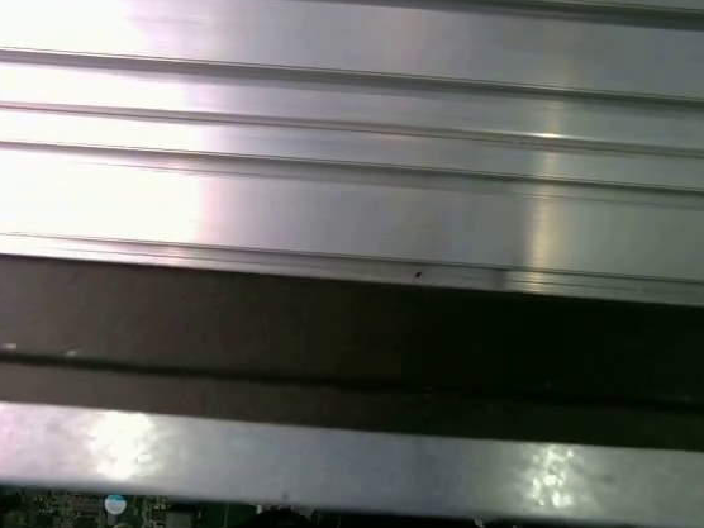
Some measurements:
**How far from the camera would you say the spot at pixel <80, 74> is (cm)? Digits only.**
21.6

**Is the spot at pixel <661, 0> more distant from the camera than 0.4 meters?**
No

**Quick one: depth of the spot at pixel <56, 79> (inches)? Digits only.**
8.5

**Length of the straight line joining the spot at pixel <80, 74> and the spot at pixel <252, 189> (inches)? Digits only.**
3.4

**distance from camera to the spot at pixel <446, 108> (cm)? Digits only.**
21.6

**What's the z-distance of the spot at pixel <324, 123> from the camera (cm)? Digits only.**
21.7

